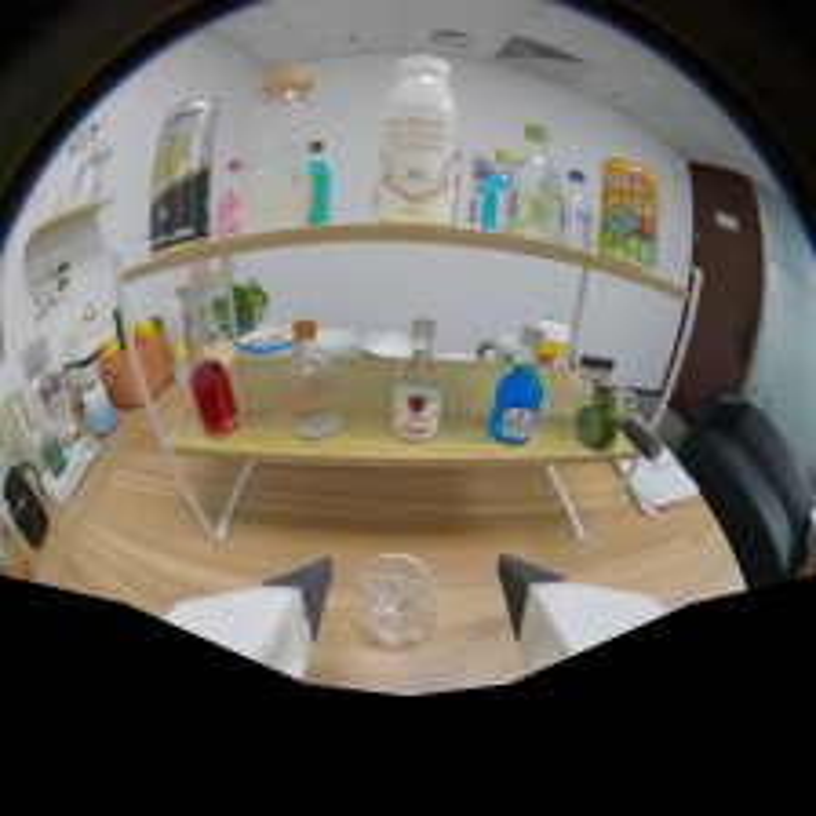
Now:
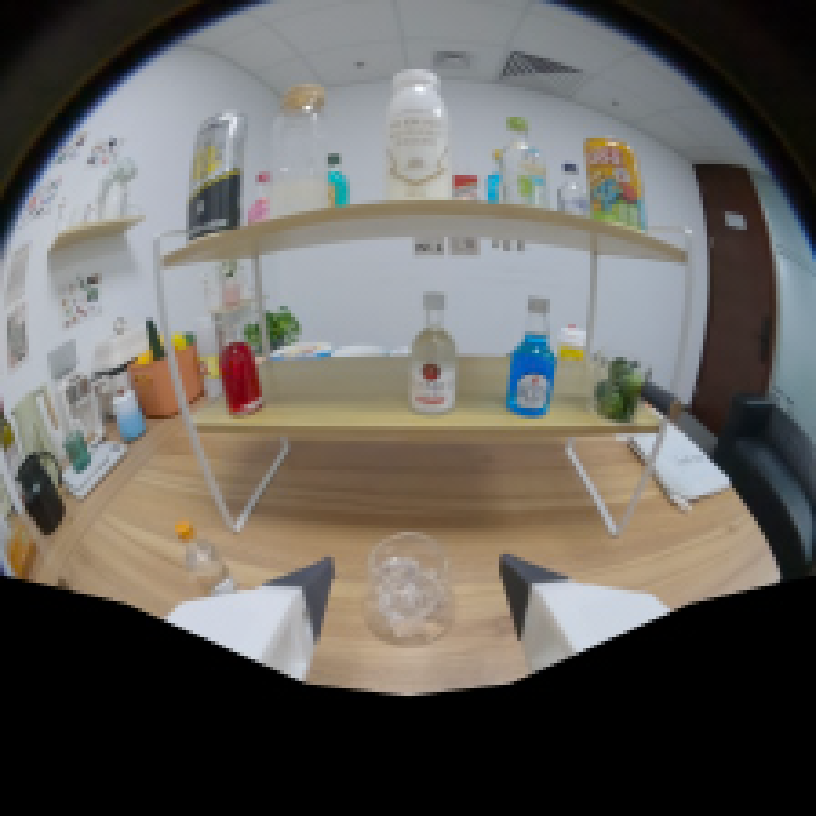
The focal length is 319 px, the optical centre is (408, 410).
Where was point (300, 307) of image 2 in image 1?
[269, 277]
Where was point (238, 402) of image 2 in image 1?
[213, 423]
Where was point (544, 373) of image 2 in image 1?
[530, 407]
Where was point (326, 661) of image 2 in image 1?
[318, 666]
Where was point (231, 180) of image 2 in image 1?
[198, 178]
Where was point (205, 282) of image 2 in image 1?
hidden
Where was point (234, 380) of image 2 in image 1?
[208, 401]
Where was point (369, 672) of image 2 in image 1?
[361, 677]
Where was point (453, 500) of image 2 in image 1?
[428, 504]
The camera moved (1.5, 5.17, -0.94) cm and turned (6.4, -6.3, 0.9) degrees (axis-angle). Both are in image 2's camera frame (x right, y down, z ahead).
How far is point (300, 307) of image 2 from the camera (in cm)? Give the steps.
Same point in image 1: (269, 277)
Lens distortion: too large to triangulate
Depth ≈ 202.2 cm
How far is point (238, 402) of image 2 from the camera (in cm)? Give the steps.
Same point in image 1: (213, 423)
Lens distortion: too large to triangulate
Depth ≈ 27.3 cm
